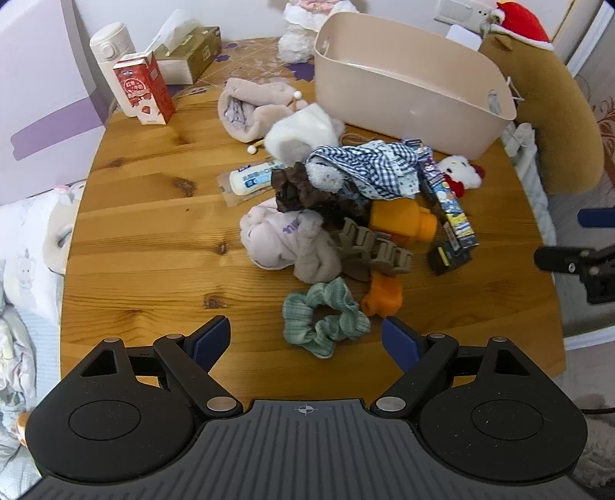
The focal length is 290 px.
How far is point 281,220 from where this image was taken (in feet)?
0.929

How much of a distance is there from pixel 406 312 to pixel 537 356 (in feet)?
0.773

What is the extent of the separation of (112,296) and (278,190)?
0.825 feet

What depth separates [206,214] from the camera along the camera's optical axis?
1.129 feet

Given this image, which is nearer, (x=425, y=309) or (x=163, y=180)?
(x=425, y=309)

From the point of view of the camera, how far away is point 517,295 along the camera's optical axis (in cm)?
32.5

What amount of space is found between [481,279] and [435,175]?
0.491 ft

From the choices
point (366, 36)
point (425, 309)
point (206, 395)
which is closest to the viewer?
point (206, 395)

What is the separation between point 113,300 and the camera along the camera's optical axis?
11.77 inches

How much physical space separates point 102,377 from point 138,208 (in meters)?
0.346

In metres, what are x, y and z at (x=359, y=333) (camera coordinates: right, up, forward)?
(0.050, -0.077, 0.263)

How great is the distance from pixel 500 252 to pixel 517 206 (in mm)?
109

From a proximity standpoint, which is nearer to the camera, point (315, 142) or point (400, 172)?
point (400, 172)

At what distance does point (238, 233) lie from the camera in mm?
336

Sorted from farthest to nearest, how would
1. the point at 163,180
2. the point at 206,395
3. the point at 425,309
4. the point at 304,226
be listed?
1. the point at 163,180
2. the point at 425,309
3. the point at 304,226
4. the point at 206,395

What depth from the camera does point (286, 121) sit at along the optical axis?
0.327m

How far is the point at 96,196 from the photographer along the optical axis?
0.349 metres

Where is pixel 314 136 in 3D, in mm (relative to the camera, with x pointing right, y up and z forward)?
(10, 140, 325)

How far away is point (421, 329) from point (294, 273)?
6.38 inches

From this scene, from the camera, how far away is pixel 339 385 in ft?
0.923

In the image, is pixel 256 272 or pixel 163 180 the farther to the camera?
pixel 163 180

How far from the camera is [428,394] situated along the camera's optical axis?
2.65 inches

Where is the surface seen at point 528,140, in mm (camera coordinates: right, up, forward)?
(478, 242, 443)
